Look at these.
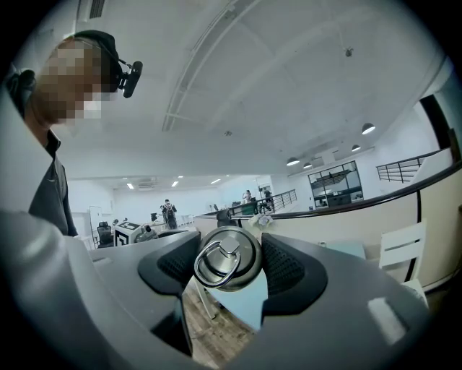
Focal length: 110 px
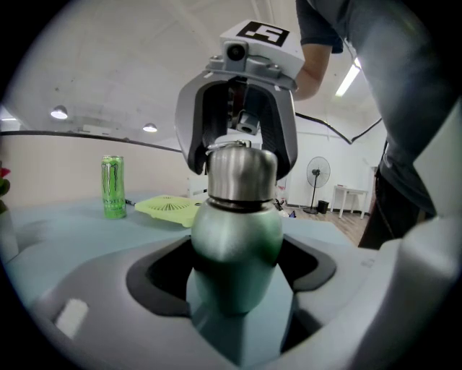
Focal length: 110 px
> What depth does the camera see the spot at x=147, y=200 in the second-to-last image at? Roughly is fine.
15 feet.
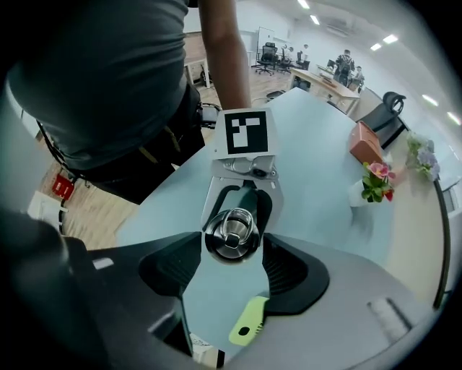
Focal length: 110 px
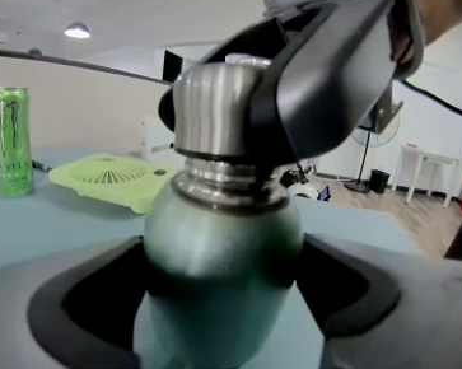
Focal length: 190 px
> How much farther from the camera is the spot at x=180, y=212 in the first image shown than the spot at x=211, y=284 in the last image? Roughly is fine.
15 feet.
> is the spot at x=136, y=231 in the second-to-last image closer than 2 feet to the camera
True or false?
True.
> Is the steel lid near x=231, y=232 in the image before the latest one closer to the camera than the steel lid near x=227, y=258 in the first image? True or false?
False.
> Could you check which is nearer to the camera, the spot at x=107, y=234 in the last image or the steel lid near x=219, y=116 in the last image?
The steel lid near x=219, y=116 in the last image.
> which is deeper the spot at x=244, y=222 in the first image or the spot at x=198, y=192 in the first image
The spot at x=198, y=192 in the first image.
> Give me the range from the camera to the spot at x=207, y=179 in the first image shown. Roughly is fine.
18 feet.
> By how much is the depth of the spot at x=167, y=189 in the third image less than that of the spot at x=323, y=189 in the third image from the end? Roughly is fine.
7 feet.
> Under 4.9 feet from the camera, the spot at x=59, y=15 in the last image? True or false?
False.
